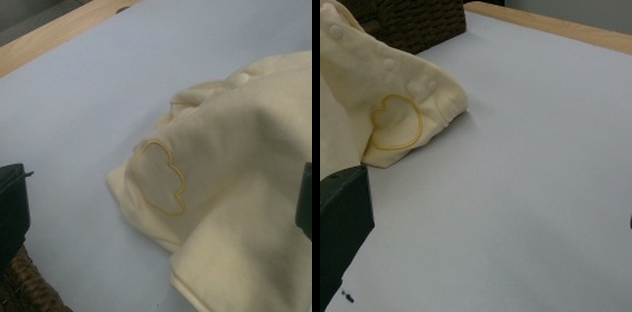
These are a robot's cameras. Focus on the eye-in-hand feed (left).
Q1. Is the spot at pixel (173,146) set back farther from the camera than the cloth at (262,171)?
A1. Yep

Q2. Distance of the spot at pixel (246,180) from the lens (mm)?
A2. 172 millimeters

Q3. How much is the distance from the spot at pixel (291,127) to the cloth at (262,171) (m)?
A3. 0.030 meters

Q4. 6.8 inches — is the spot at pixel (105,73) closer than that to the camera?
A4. Nope

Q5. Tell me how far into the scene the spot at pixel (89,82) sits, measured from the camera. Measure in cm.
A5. 37.0 centimeters

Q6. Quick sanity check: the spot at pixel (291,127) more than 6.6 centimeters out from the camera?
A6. Yep

